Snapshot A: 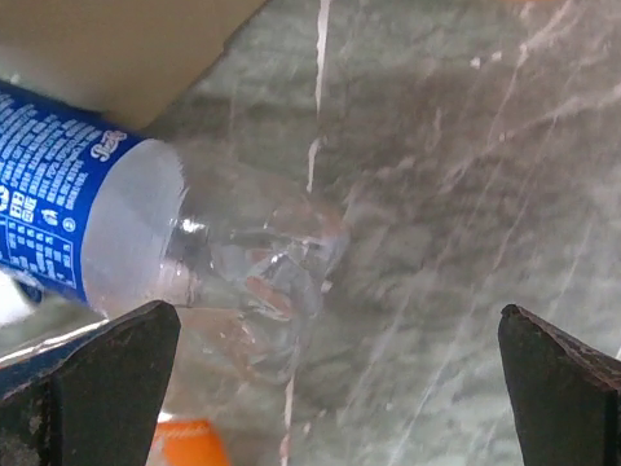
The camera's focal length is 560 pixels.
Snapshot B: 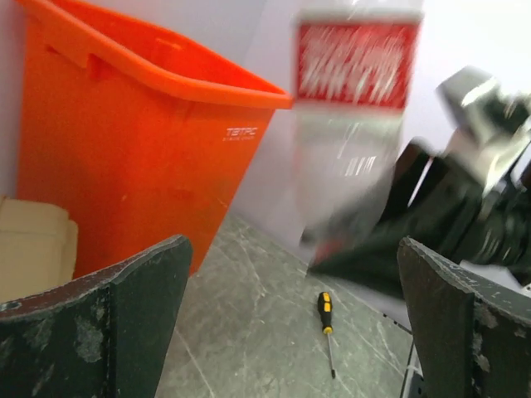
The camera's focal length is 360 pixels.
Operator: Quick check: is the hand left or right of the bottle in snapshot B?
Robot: left
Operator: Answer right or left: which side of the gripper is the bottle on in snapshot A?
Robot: left
